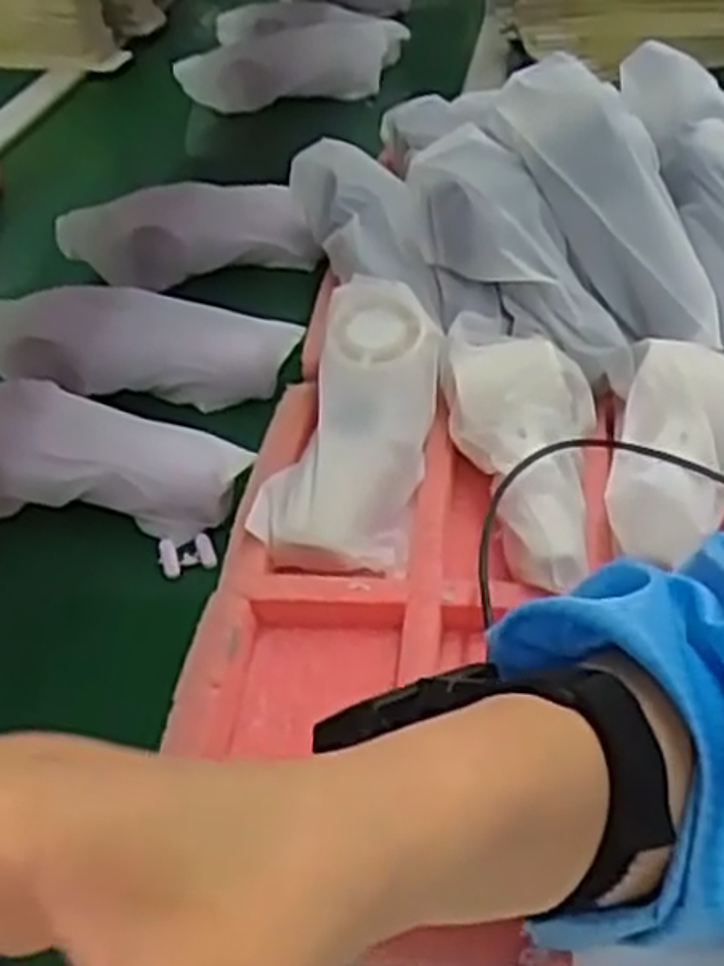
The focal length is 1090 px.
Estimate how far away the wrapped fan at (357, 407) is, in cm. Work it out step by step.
Edges: (379, 278), (318, 571)
Actual span ≈ 15.7 cm
Span in pixels = √((379 − 318)² + (571 − 278)²) = 299 px
Depth = focal length × actual span ÷ span in pixels = 1090 × 15.7 ÷ 299 = 57.2 cm
